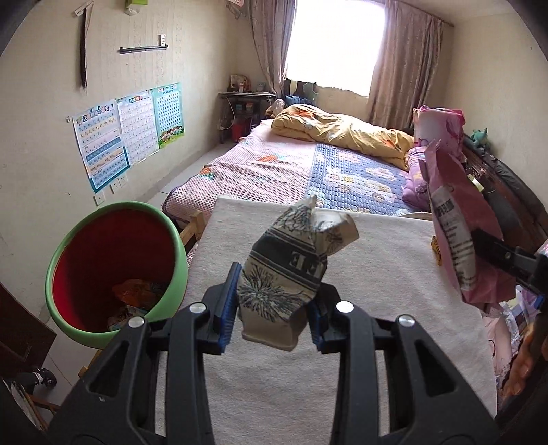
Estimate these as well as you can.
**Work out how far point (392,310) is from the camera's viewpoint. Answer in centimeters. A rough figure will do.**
24 centimeters.

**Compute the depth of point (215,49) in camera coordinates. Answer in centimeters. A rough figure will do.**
184 centimeters.

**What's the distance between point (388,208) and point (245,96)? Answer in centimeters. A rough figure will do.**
228 centimeters.

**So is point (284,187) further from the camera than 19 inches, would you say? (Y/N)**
Y.

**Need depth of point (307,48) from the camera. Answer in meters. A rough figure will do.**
2.01 meters.

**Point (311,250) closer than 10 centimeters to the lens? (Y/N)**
Y.

